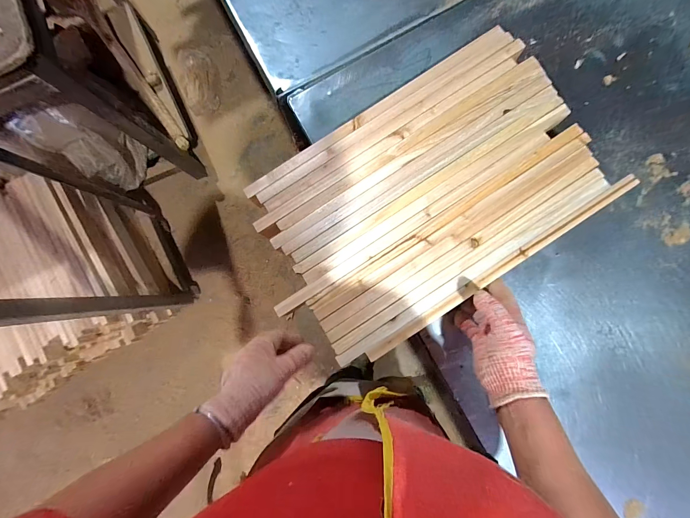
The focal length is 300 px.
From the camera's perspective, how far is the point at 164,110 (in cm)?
114.2

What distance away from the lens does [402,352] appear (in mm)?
1259

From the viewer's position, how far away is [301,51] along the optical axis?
0.594 m

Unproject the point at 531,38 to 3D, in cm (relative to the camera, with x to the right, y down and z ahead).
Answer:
(35.2, -41.6, 56.9)

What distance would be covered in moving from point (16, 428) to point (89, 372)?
1.061 ft

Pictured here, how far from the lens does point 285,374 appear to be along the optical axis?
0.389 m

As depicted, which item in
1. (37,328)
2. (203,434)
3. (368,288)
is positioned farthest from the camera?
(37,328)

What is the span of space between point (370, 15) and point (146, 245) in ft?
3.392

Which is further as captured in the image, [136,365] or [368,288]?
[136,365]

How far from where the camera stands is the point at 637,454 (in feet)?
1.618

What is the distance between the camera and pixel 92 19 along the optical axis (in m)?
1.130

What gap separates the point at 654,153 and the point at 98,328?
1368mm

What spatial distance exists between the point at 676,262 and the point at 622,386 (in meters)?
0.234

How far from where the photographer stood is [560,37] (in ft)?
1.868

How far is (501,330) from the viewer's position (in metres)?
0.376

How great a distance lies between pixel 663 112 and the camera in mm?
548

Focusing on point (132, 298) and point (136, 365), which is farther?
point (136, 365)

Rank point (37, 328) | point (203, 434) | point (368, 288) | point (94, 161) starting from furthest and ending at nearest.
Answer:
point (94, 161) > point (37, 328) > point (368, 288) > point (203, 434)

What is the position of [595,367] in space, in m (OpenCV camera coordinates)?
(0.418, 0.181, 0.502)

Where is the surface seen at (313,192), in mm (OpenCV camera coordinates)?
(-51, -107, 484)

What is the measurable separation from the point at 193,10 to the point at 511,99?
1701 millimetres

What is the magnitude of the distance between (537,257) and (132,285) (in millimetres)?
1063

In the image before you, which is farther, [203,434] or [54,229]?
[54,229]
